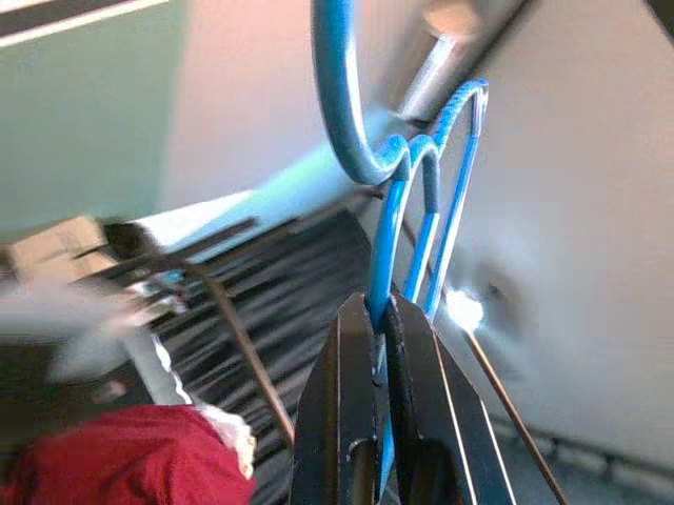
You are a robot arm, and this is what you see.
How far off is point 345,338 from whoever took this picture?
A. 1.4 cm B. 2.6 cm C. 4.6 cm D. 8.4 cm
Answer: D
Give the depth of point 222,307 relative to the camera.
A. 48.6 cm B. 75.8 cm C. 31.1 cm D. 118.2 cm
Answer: B
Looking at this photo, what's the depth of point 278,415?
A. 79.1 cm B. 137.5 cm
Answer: A
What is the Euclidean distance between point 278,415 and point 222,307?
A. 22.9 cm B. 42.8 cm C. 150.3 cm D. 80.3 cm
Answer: A
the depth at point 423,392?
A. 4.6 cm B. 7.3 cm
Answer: B
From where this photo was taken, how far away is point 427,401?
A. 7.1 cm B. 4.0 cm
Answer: A
